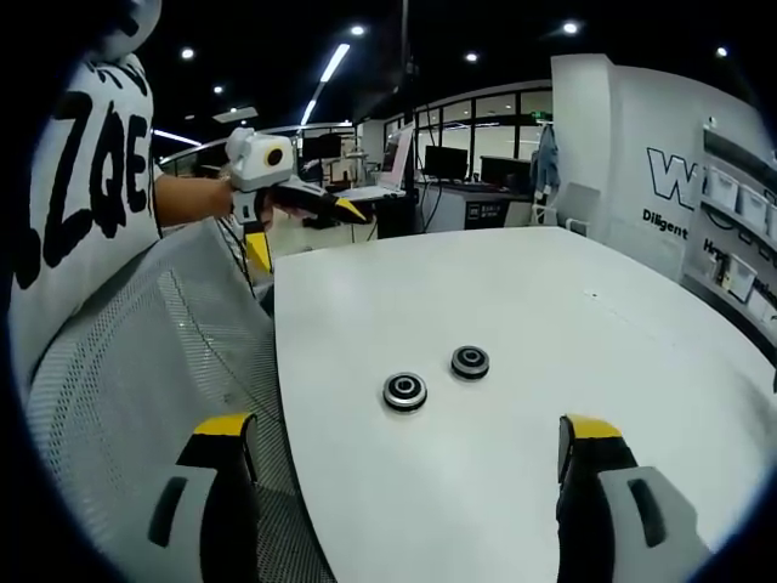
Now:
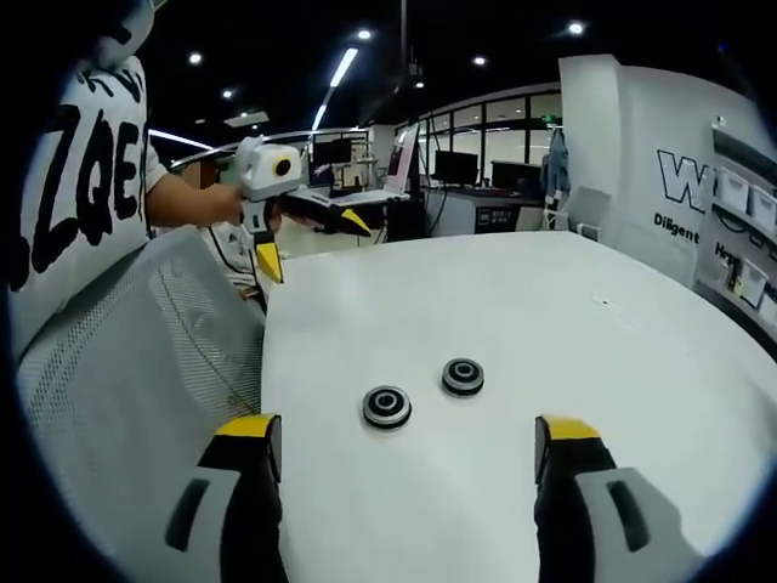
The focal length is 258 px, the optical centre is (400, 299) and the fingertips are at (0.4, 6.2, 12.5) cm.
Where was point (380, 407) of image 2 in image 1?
[400, 391]
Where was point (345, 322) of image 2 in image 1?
[348, 316]
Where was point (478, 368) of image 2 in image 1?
[484, 355]
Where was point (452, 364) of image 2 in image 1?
[460, 351]
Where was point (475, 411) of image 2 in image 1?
[483, 394]
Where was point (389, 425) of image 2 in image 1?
[408, 408]
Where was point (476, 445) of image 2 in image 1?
[486, 423]
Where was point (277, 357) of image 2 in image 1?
[287, 351]
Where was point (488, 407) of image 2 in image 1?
[495, 391]
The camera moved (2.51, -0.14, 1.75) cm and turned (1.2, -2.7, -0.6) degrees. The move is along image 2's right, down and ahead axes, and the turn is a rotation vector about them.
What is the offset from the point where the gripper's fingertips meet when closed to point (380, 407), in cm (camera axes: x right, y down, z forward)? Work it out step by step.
Same point in image 1: (400, 391)
Lens distortion: small
Without the rotation = (400, 391) rotated by (-1.2, 2.7, 0.6) degrees = (411, 397)
Disparity in x = 411 - 380 = 31 px
Pixels from centre = 411 - 400 = 11 px
Depth = (focal length * move right - pixels from centre * move ahead) / disparity = (258 * 2.51 - 11 * 1.75) / 31 = (647.58 - 19.25) / 31 = 628.33 / 31 = 20.3 cm
Right of the camera: about -1.6 cm
Down from the camera: about 9.0 cm
Offset = (right, down, depth) - fingertips = (-1.6, 9.0, 20.3) - (0.4, 6.2, 12.5) = (-2.0, 2.8, 7.8) cm
Would the fingertips close on that exact spot? no
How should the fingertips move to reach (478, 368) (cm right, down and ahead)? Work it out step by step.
Same point in image 1: (484, 355)
Lens distortion: small
Without the rotation = (484, 355) rotated by (-1.2, 2.7, 0.6) degrees = (497, 363)
Disparity in x = 497 - 478 = 19 px
Pixels from centre = 497 - 400 = 97 px
Depth = (focal length * move right - pixels from centre * move ahead) / disparity = (258 * 2.51 - 97 * 1.75) / 19 = (647.58 - 169.75) / 19 = 477.83 / 19 = 25.1 cm
Right of the camera: about 8.1 cm
Down from the camera: about 7.1 cm
Offset = (right, down, depth) - fingertips = (8.1, 7.1, 25.1) - (0.4, 6.2, 12.5) = (7.7, 0.9, 12.6) cm
Would the fingertips close on that exact spot? no
